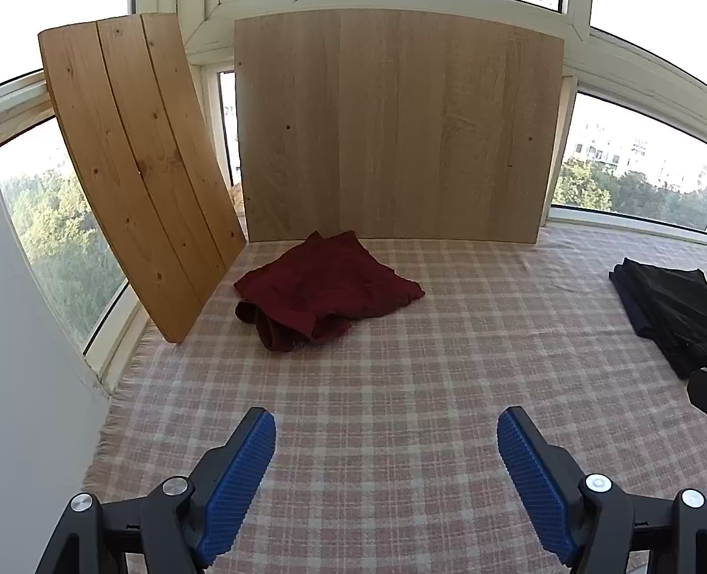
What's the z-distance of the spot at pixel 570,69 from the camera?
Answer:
In this image, the depth of the spot at pixel 570,69 is roughly 46.8 centimetres.
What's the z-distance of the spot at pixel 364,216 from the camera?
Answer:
In this image, the depth of the spot at pixel 364,216 is roughly 60.8 centimetres.
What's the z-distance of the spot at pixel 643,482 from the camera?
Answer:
In this image, the depth of the spot at pixel 643,482 is roughly 25.0 centimetres.
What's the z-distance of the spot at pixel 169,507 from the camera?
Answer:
In this image, the depth of the spot at pixel 169,507 is roughly 6.2 centimetres.
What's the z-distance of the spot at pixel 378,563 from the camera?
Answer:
In this image, the depth of the spot at pixel 378,563 is roughly 23.4 centimetres.
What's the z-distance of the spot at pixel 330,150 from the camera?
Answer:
In this image, the depth of the spot at pixel 330,150 is roughly 55.1 centimetres.
